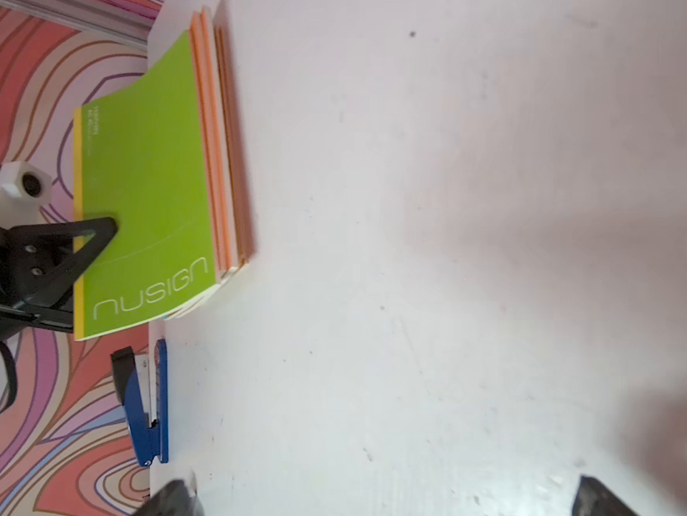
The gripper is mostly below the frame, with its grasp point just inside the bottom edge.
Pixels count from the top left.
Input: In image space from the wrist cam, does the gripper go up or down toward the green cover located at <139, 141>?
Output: up
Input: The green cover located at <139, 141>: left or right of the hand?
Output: left
